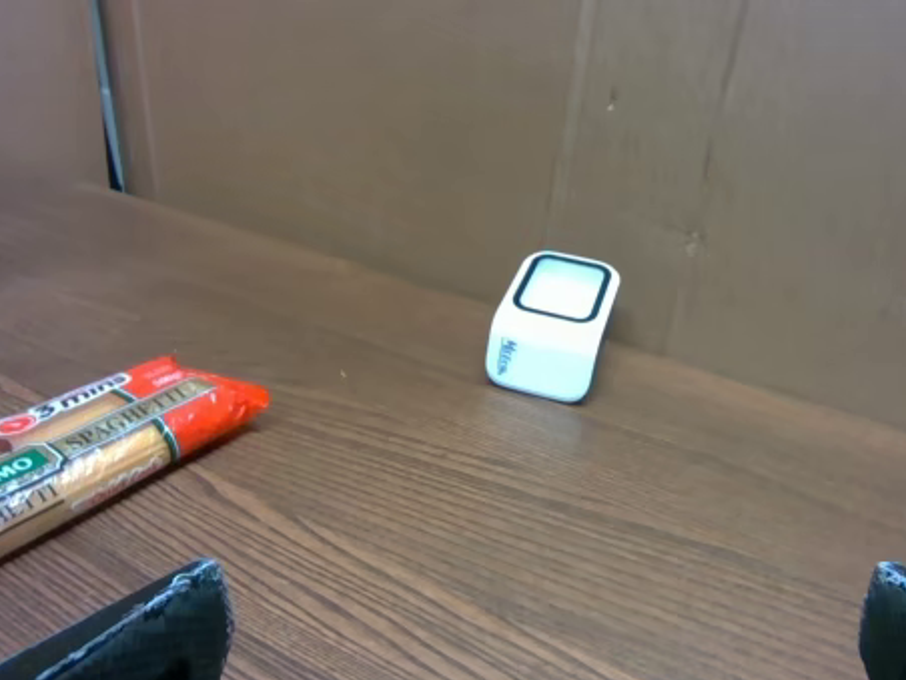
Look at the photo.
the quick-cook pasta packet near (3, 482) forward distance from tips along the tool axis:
18.8cm.
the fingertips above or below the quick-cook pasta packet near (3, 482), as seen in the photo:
Below.
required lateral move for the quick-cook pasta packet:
Left.
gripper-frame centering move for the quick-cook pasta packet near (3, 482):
26.6cm to the left, then 11.5cm down.
